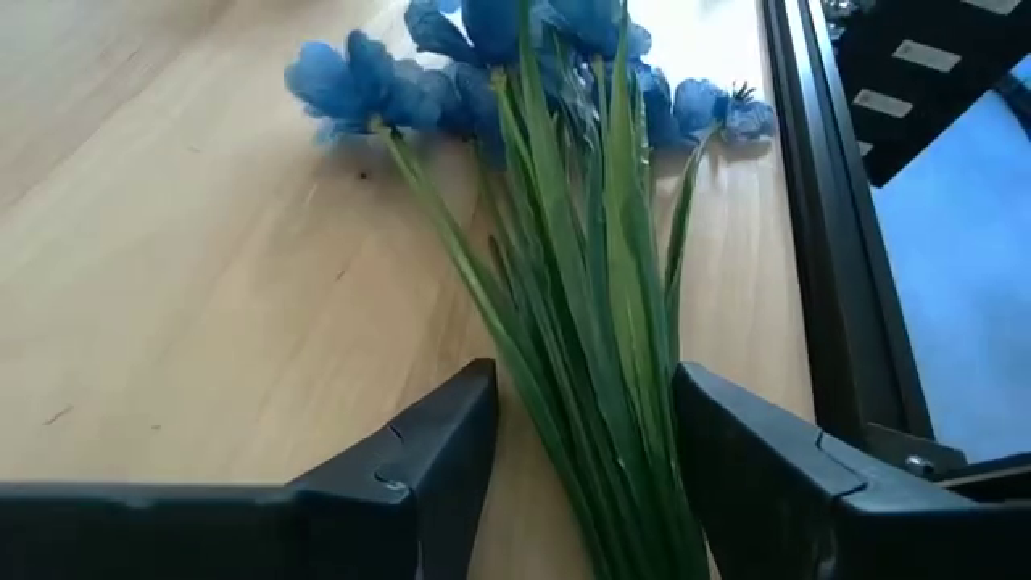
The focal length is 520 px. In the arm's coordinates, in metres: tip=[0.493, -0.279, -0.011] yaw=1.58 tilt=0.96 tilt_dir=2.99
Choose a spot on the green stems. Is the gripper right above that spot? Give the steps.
Green stems: pixel (588, 435)
Where the gripper would land: (568, 386)
Offset right in the image: about 0.001 m
Offset up in the image: about -0.012 m
Image right, in the arm's axes = (cos(yaw), sin(yaw)) = (cos(1.58), sin(1.58)) = (-0.009, 1.000)
Image up, in the arm's axes = (-sin(yaw), cos(yaw)) = (-1.000, -0.009)
Move = offset right * image right + offset up * image up = 0.001 * (-0.009, 1.000) + (-0.012) * (-1.000, -0.009) = (0.012, 0.001) m
New position = tip + move = (0.493, -0.279) + (0.012, 0.001) = (0.505, -0.278) m
Length of the move = sqrt(0.012^2 + 0.001^2) = 0.012 m
Lined up (within 0.02 m)? 0.012 < 0.02, so yes
